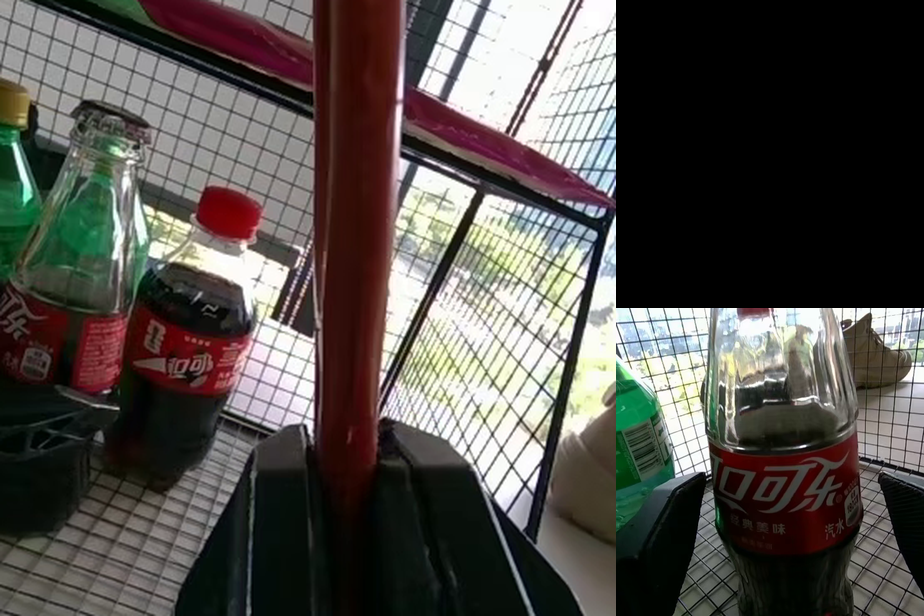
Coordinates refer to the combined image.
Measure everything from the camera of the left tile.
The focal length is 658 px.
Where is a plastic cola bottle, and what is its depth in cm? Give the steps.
Location: (184, 343)
Opposite edges: (142, 475), (236, 192)
Size in pixels = √((236 − 142)² + (475 − 192)²) = 298 px
Physical size ≈ 14.6 cm
Depth = focal length × physical size ÷ size in pixels = 658 × 14.6 ÷ 298 = 32.2 cm
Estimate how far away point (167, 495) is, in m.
0.343
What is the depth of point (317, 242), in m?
0.071
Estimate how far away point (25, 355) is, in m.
0.248
